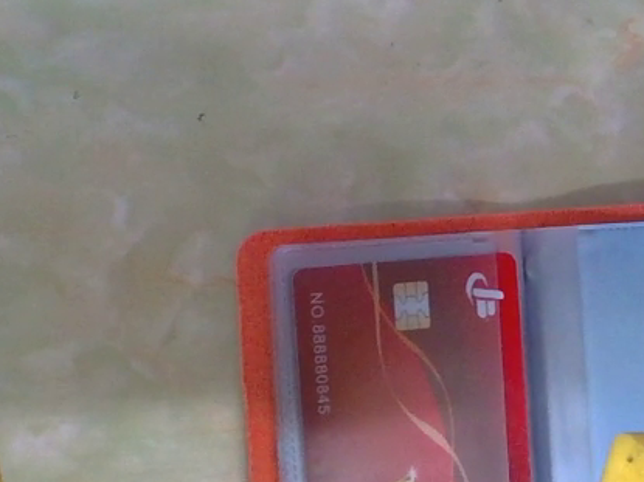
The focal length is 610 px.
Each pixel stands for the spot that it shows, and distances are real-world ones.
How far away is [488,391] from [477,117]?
0.225ft

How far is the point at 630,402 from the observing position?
154 millimetres

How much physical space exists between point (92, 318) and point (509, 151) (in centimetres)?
11.2

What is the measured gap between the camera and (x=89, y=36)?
0.448 feet

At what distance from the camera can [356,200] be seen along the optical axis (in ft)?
0.493

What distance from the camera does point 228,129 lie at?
0.144 m

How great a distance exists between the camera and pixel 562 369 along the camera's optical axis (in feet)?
0.494

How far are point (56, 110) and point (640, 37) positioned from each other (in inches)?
6.07

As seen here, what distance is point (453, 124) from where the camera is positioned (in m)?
0.157

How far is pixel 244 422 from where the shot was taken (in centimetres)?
14.3

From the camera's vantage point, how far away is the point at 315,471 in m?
0.137

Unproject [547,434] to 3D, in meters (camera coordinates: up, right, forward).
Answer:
(-0.047, 0.054, 0.150)

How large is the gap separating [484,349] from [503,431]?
0.020m

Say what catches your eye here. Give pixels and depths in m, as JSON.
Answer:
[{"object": "red credit card", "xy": [416, 437], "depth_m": 0.142}]

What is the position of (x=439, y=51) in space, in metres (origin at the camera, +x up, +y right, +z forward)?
(0.048, 0.030, 0.157)
